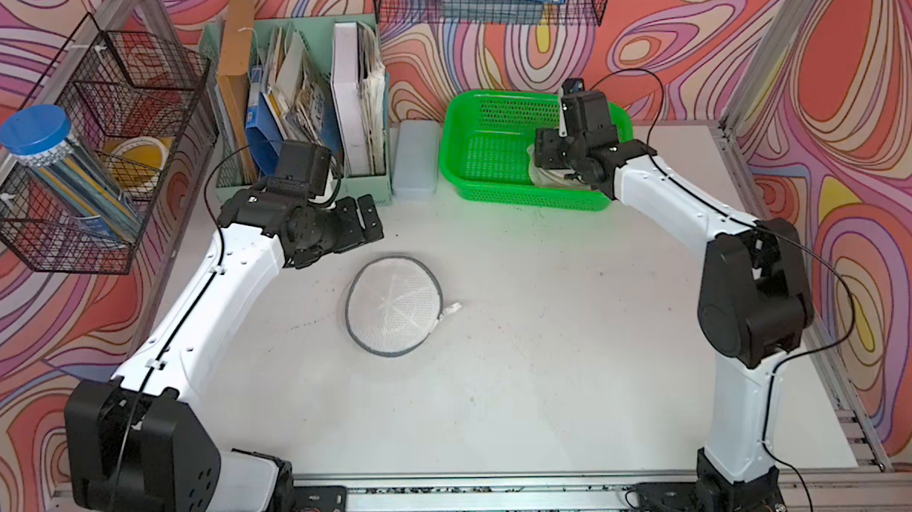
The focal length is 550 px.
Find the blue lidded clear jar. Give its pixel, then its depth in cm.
(41, 138), 57.8 cm
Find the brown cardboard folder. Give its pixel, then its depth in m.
(237, 59), 0.858 m
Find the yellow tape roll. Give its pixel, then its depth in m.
(137, 163), 0.713 m
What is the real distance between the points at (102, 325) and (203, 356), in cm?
58.3
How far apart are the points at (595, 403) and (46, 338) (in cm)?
80.9
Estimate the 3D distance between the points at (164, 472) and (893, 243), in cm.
97.0
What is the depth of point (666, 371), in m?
0.897
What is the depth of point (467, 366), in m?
0.882
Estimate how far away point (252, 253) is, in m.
0.522
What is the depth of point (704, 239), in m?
0.562
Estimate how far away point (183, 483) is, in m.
0.417
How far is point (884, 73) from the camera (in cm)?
82.6
